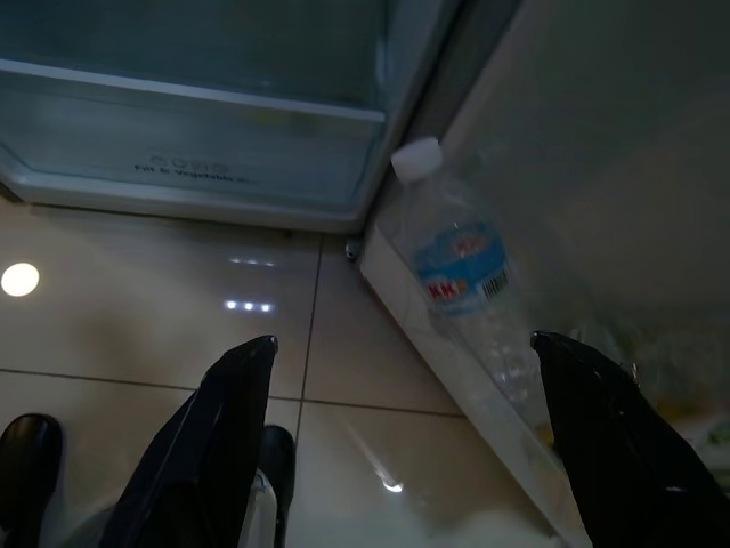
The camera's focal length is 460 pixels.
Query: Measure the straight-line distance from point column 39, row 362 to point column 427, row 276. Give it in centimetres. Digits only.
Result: 62.2
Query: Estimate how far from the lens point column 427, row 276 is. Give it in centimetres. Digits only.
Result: 29.5
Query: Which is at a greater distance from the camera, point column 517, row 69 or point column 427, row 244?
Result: point column 427, row 244
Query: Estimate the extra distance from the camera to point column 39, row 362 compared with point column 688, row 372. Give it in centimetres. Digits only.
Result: 37.8
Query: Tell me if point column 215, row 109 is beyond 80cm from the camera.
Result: Nope
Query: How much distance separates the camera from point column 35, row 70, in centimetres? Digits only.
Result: 43.4
